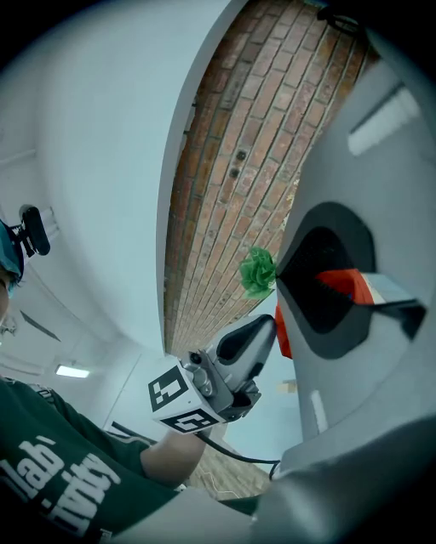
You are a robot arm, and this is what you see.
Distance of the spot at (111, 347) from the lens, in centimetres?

297.3

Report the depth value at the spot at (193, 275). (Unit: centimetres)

85.9

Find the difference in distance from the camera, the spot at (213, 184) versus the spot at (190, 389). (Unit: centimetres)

36.3

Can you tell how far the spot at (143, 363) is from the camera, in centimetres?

307.4

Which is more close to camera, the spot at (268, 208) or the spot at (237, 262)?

spot at (268, 208)

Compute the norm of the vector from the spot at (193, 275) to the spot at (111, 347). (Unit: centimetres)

432.0

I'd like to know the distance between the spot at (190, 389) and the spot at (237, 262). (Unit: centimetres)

64.1

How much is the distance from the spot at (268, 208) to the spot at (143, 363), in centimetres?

459.9

